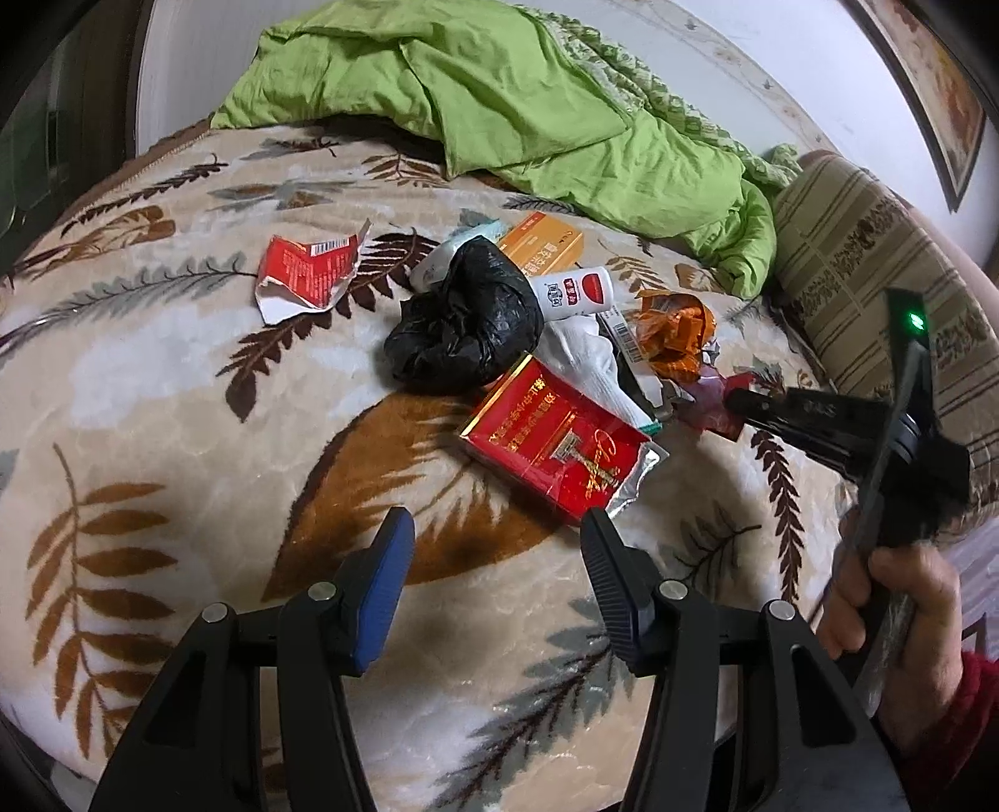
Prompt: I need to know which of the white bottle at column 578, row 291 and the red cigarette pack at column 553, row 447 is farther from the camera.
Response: The white bottle

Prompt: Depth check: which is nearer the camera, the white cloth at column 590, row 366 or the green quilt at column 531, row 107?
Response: The white cloth

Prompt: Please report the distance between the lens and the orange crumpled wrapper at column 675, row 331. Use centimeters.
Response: Approximately 21.1 cm

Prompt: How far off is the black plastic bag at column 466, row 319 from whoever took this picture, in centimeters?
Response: Approximately 18.0 cm

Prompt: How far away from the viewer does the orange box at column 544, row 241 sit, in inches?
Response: Approximately 10.4 in

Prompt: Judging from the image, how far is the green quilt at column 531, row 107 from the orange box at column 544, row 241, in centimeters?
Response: Approximately 34.4 cm

